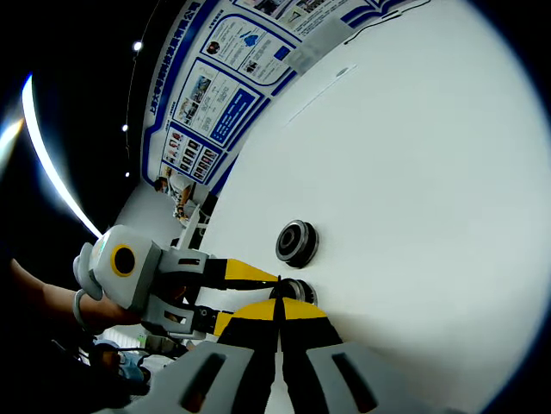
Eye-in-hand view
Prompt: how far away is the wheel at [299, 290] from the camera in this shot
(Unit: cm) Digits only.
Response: 12.5

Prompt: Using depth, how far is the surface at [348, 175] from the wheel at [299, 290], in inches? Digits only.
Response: 4.6

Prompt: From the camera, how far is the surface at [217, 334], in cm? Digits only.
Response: 11.2

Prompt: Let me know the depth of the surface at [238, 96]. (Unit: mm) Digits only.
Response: 1955

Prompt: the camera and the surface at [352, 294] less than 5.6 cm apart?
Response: no

